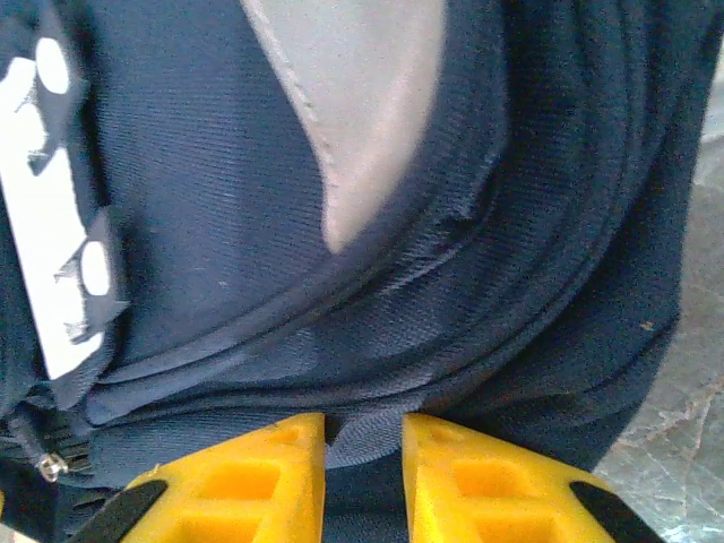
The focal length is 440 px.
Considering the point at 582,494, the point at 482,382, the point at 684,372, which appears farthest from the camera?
the point at 684,372

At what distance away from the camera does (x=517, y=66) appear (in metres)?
0.07

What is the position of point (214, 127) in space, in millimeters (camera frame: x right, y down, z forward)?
(-32, -30, 93)

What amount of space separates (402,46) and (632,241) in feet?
0.17

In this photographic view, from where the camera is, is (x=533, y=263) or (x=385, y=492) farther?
(x=385, y=492)

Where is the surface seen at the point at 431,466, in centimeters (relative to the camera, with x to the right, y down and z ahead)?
(1.0, 3.1, 6.8)

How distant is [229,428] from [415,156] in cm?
8.0

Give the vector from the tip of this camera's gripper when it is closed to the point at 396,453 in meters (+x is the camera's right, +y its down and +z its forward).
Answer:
(0.006, 0.005, 0.003)

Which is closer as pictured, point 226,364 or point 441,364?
point 441,364

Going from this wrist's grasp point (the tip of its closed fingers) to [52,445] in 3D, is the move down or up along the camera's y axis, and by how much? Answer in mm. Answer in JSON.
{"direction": "down", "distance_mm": 35}

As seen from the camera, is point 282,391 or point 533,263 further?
point 282,391

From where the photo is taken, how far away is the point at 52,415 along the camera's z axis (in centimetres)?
17.2

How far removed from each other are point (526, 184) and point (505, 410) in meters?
0.04

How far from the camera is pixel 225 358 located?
100 millimetres

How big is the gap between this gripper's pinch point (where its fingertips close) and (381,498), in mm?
22

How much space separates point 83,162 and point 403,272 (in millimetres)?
101

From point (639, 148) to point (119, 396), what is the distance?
0.463 ft

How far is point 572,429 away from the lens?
0.274 ft

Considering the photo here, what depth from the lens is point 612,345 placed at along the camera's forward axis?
7.7cm

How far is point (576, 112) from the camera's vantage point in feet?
0.23

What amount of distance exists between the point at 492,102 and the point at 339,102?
0.03 meters

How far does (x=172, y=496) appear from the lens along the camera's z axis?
0.198ft

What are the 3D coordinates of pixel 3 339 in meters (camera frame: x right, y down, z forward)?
(-0.136, 0.027, 0.164)

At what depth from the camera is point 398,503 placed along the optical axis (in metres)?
0.10

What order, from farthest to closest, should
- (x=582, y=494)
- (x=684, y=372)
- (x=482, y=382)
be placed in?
(x=684, y=372) → (x=482, y=382) → (x=582, y=494)

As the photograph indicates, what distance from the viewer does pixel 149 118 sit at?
10.6 cm

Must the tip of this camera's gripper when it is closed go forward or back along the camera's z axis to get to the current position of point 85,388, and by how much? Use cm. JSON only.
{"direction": "forward", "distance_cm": 4.2}
